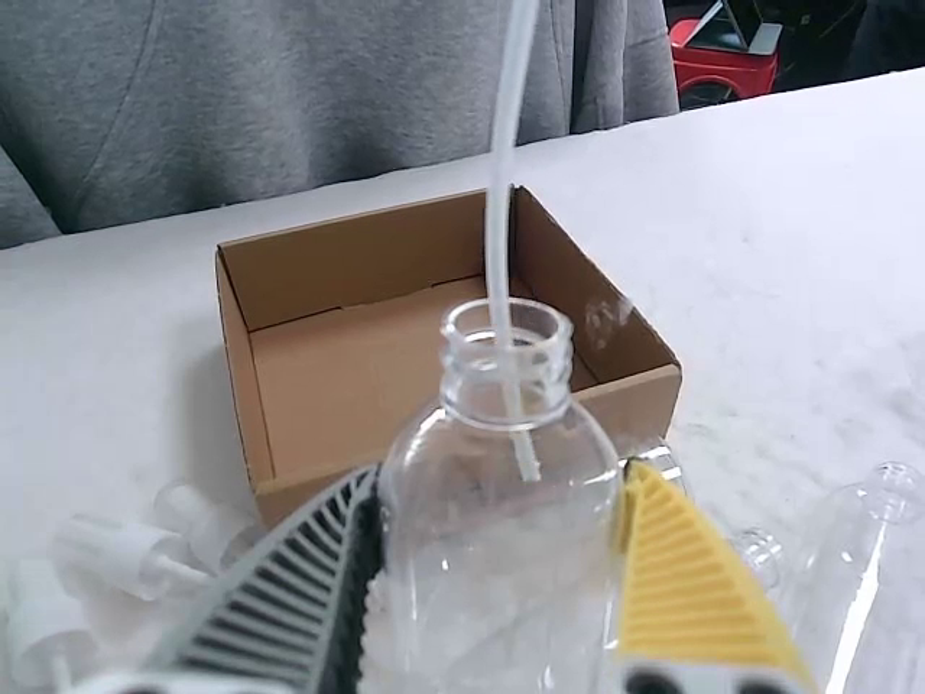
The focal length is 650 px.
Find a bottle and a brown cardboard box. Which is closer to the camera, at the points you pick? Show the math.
Bottle: at (502, 577), depth ≈ 11.9 cm
Brown cardboard box: at (336, 304), depth ≈ 41.6 cm
Comparison: 11.9 < 41.6
Closer: bottle
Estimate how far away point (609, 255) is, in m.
0.467
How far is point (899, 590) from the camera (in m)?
0.267
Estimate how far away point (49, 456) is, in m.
0.343
